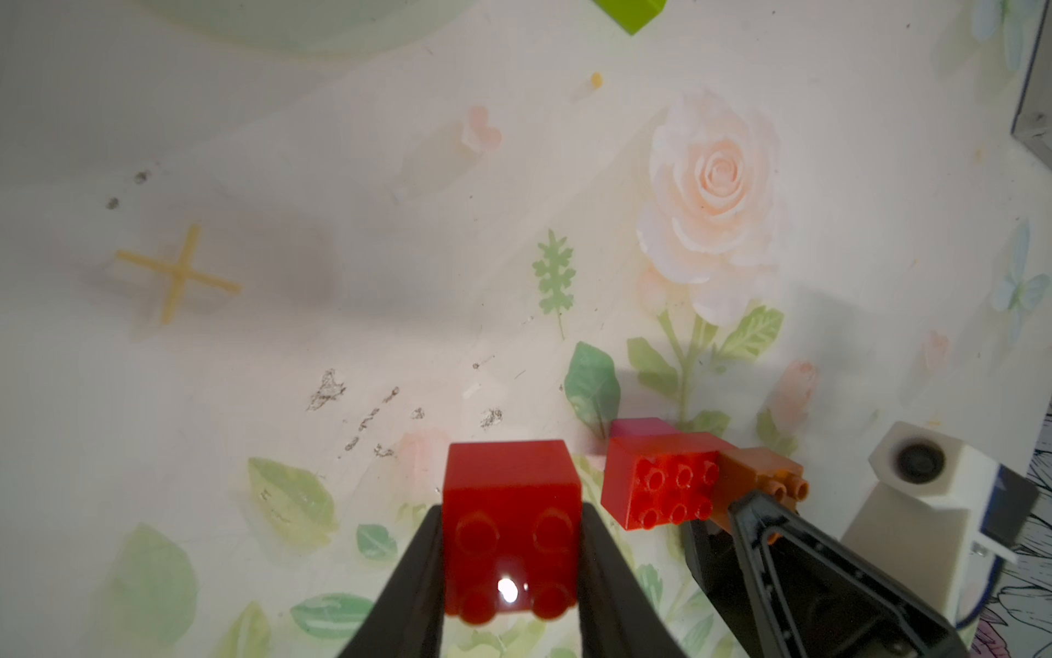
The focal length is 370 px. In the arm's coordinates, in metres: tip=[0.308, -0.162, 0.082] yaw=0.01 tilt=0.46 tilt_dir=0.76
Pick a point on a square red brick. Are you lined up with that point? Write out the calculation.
Square red brick: pixel (510, 478)
Spot straight below the gripper: (515, 527)
Error right in the image ≈ -0.005 m
Error up in the image ≈ 0.020 m
Image right, in the arm's axes = (cos(yaw), sin(yaw)) = (cos(0.01), sin(0.01)) = (1.000, 0.010)
Image up, in the arm's axes = (-sin(yaw), cos(yaw)) = (-0.010, 1.000)
Move = error right · image right + error up · image up = -0.005 · (1.000, 0.010) + 0.020 · (-0.010, 1.000) = (-0.005, 0.020) m
Goal = tip + move = (0.308, -0.162) + (-0.005, 0.020) = (0.303, -0.142) m
Length of the move = √((-0.005)² + 0.020²) = 0.021 m
Lined up (within 0.02 m)? 0.021 ≥ 0.02, so no
